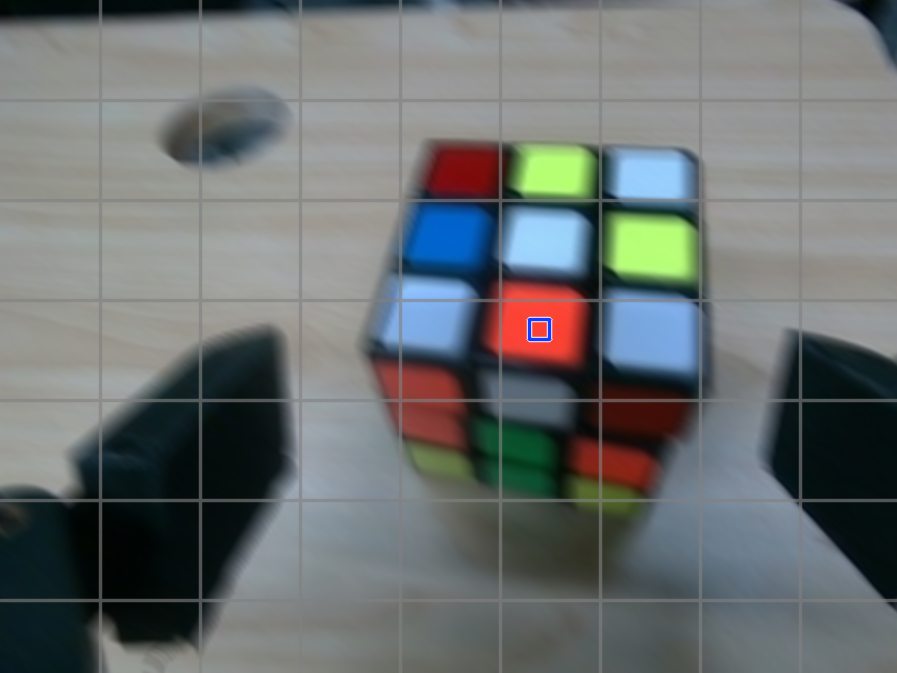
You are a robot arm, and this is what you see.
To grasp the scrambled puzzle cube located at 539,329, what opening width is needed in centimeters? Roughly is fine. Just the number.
5
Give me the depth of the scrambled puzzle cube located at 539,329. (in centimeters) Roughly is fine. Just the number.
10
